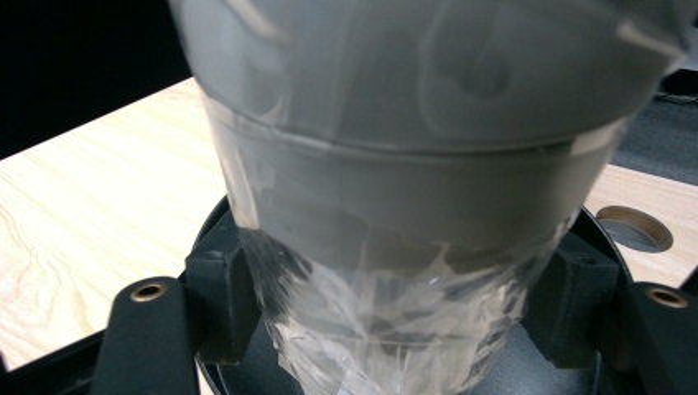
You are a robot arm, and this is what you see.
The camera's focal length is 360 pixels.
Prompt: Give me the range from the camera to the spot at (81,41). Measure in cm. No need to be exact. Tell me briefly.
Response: About 56 centimetres from the camera.

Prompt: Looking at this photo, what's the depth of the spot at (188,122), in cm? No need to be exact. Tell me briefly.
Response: About 41 centimetres from the camera.

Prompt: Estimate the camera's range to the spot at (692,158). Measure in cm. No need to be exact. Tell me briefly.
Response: Depth: 136 centimetres.

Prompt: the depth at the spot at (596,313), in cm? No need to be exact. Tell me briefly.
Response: The depth is 7 centimetres.

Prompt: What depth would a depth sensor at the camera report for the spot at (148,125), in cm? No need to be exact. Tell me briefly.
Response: Its depth is about 41 centimetres.

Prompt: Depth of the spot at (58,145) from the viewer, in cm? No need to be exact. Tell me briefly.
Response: About 39 centimetres.

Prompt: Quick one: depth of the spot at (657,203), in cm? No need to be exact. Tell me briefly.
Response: 29 centimetres.

